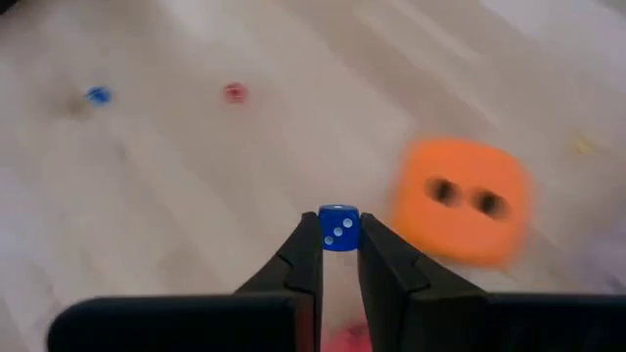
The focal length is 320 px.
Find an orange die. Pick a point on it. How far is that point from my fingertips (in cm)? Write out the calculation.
Where the fingertips would meet: at (342, 230), depth ≈ 10.9 cm
Orange die: at (462, 210), depth ≈ 20.4 cm
Forward = object depth - fingertip depth = 20.4 - 10.9 = 9.5 cm
Right of the fingertips ≈ 8.6 cm
Down from the fingertips ≈ 0.4 cm
Straight-line distance = √(forward² + right² + down²) = √(9.5² + 8.6² + 0.4²) = 12.8 cm
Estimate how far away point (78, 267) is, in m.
0.319
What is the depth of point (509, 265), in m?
0.263
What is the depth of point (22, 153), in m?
0.363
